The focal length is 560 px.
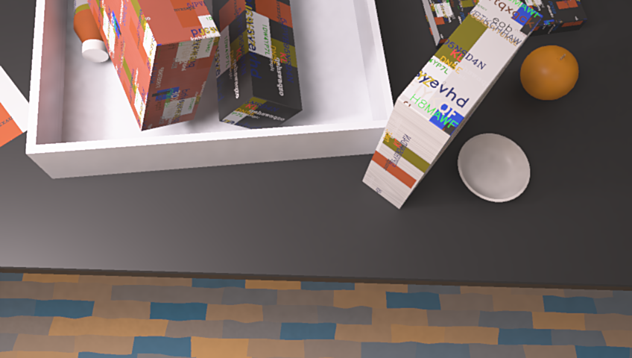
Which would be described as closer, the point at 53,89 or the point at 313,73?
the point at 53,89

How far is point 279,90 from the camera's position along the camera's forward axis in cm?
63.0

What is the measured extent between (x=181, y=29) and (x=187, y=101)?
11.3cm

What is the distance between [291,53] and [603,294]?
1.239 metres

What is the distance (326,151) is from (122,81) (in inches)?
9.81

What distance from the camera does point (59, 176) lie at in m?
0.650

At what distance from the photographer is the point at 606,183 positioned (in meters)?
0.702

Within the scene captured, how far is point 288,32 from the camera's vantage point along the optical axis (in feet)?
2.213

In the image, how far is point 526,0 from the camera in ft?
2.511

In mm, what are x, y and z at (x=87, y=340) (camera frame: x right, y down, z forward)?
(-560, 395, 1361)

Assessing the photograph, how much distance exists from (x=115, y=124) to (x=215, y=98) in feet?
0.412

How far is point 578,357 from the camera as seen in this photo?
142.8 centimetres

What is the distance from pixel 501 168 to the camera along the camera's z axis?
2.281ft

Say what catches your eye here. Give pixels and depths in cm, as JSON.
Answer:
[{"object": "bowl", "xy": [493, 167], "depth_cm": 69.5}, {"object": "box", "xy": [447, 95], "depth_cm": 48.9}]

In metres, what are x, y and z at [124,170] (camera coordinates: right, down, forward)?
(-0.227, -0.010, 0.656)

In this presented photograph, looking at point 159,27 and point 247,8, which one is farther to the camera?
point 247,8

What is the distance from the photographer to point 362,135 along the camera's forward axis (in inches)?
25.14

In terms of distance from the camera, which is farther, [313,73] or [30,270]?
[313,73]
